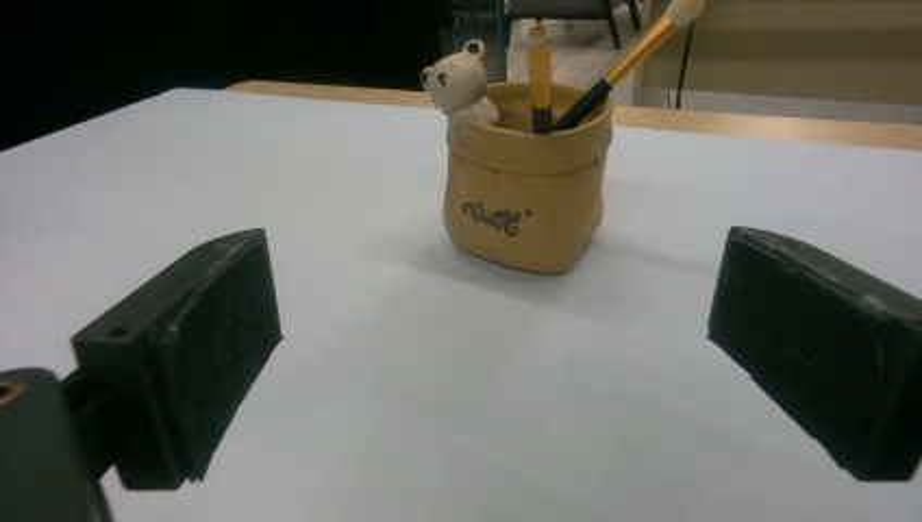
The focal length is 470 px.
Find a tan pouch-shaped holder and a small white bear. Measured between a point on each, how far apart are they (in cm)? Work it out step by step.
Tan pouch-shaped holder: pixel (522, 188), depth: about 21.4 cm
Small white bear: pixel (453, 81), depth: about 20.6 cm
Gap across the image: about 5.5 cm
Depth gap = 21.4 - 20.6 = 0.8 cm
Straight-line distance = sqrt(gap across the image^2 + depth gap^2) = sqrt(5.5^2 + 0.8^2) = 5.6 cm
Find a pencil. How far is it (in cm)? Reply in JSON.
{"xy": [540, 42], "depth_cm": 16.7}
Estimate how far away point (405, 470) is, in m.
0.164
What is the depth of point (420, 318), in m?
0.226
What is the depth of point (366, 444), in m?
0.174
